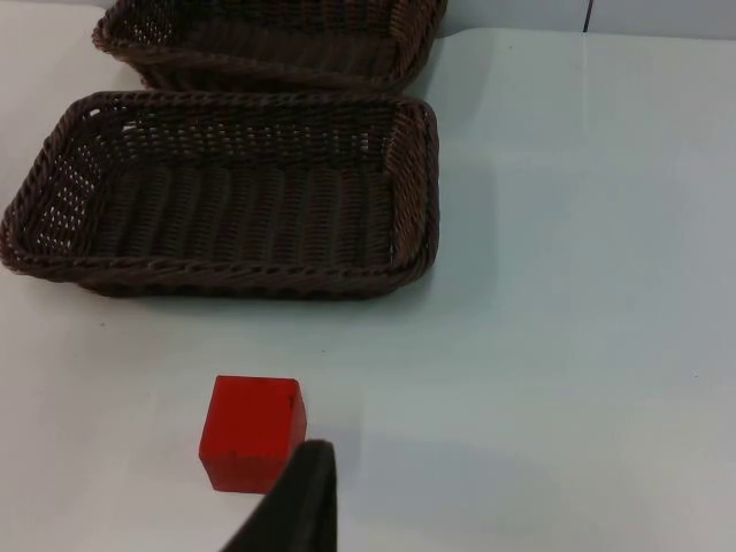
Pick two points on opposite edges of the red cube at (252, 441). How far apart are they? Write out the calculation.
Real span ≈ 6.7 cm
Endpoints: (249, 492), (256, 378)
Span in the image = sqrt((256 - 249)^2 + (492 - 378)^2) = 114 px
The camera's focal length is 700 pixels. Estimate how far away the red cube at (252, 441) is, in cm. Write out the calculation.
Depth = focal length * real span / span in the image = 700 * 6.7 / 114 = 41.1 cm
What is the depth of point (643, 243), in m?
0.52
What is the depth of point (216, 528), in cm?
39.8
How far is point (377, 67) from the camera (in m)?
0.66
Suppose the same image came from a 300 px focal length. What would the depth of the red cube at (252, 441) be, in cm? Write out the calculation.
Depth = focal length * real span / span in the image = 300 * 6.7 / 114 = 17.6 cm
